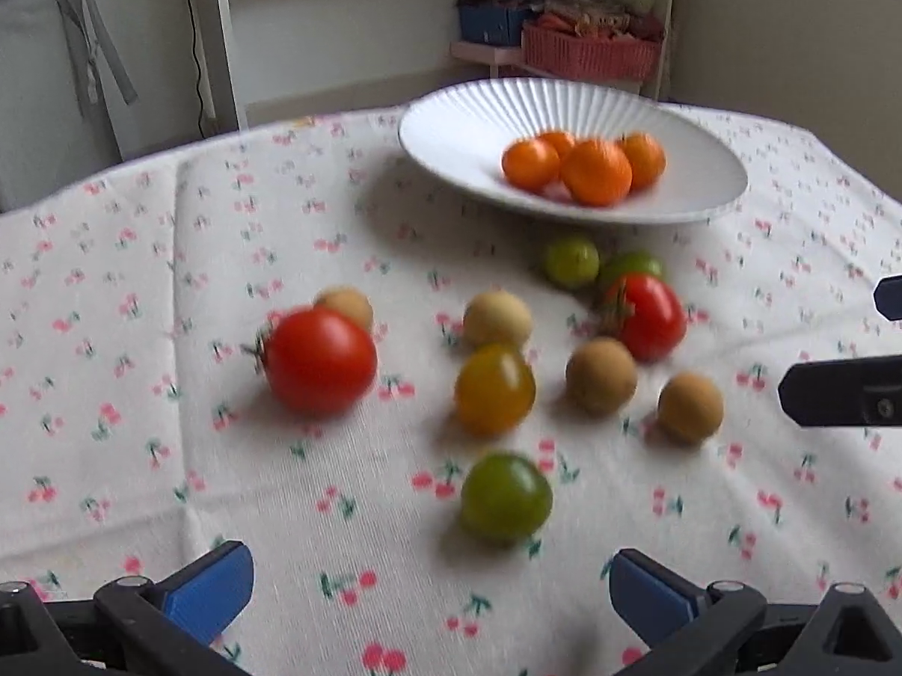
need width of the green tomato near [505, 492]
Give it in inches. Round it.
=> 1 in
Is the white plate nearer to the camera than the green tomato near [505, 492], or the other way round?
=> The green tomato
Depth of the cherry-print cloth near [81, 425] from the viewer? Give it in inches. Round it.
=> 8 in
